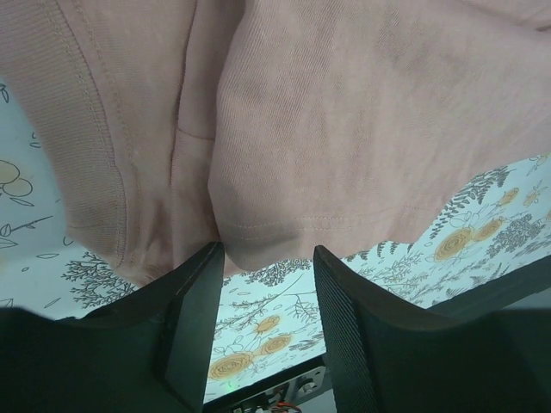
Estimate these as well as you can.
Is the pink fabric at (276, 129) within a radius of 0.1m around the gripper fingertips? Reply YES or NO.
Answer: YES.
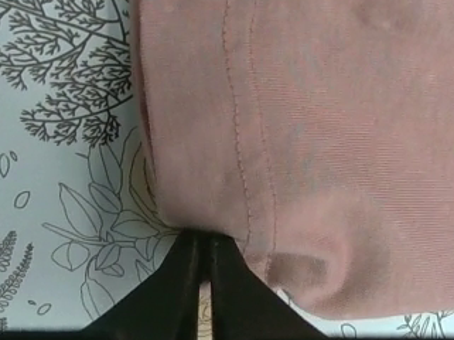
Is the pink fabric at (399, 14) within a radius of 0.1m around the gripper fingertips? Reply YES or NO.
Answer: YES.
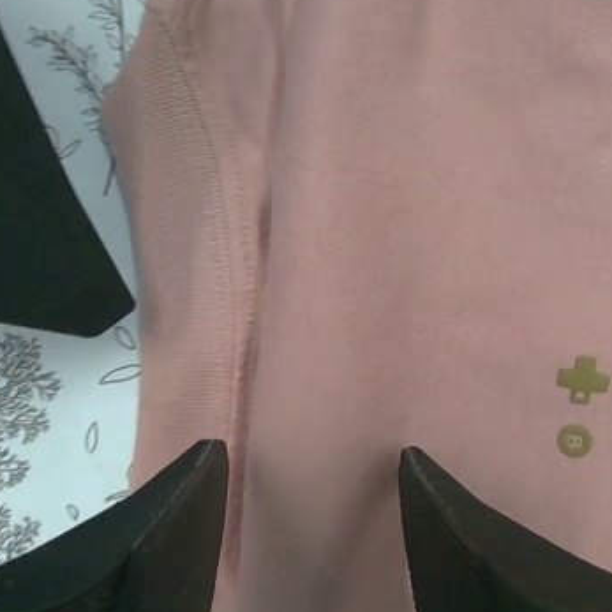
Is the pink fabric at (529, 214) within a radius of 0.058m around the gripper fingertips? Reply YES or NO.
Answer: NO.
